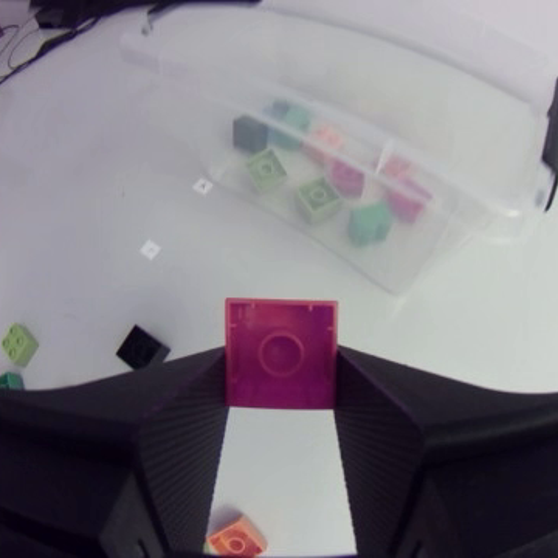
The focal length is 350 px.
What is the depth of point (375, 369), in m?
0.072
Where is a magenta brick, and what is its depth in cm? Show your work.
Location: (279, 355)
Endpoints: (281, 299), (281, 408)
Size in the image = 408 - 299 = 109 px
Real size: about 3.2 cm
Depth = focal length * real size / size in the image = 350 * 3.2 / 109 = 10.3 cm
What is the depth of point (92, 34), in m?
0.569
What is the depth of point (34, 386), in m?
0.268
